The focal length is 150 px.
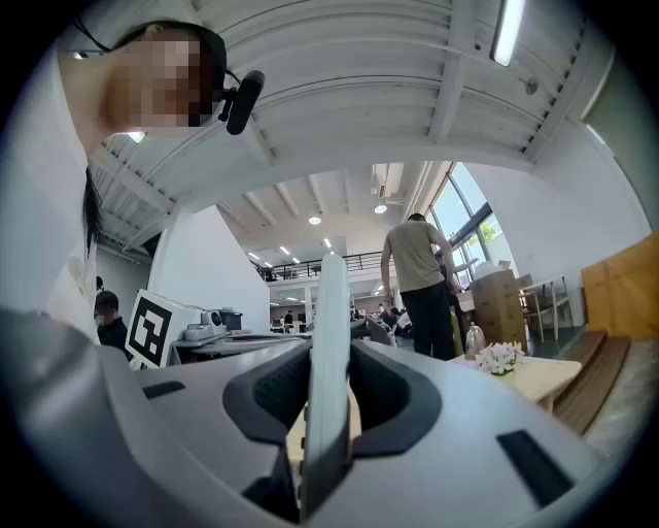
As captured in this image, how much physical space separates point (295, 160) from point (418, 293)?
1.86 m

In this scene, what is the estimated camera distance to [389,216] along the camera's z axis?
24.527 feet

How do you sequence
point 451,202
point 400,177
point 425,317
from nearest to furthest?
1. point 425,317
2. point 451,202
3. point 400,177

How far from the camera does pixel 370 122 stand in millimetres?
1253

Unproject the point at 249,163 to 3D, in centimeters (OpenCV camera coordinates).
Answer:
(-98.4, -120.0, 152.3)

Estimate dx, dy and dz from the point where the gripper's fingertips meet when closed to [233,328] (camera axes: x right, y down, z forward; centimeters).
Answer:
(-191.9, 118.9, 247.8)

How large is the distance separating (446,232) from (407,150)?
4395 millimetres

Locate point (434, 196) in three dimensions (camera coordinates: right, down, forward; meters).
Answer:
(3.697, -2.477, 4.796)

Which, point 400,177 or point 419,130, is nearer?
point 419,130

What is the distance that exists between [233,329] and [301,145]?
322.4 centimetres

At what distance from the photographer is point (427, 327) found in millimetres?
1251

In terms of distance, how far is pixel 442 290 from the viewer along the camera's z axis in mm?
1228

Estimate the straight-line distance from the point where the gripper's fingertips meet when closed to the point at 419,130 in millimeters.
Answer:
2208

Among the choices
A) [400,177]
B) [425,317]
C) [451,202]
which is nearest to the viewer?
[425,317]

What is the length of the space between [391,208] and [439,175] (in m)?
3.39

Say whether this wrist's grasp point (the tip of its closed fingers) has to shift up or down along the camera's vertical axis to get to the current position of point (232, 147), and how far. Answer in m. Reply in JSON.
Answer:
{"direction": "up", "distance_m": 1.362}

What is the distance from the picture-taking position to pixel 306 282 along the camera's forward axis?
714.4 centimetres

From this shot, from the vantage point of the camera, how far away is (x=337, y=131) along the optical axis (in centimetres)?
135.0

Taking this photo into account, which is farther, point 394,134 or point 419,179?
point 419,179

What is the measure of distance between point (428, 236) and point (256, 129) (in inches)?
78.59

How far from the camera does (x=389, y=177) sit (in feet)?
15.98

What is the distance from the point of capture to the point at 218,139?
3.881 feet

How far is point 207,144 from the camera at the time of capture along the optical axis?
119.1 cm

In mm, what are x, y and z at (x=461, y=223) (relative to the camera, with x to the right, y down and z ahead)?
(3731, -1189, 3635)

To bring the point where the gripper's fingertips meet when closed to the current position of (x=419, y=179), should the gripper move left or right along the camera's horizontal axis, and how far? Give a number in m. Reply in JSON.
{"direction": "right", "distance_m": 2.978}

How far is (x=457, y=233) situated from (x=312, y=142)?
4.58m

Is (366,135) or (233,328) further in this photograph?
(233,328)
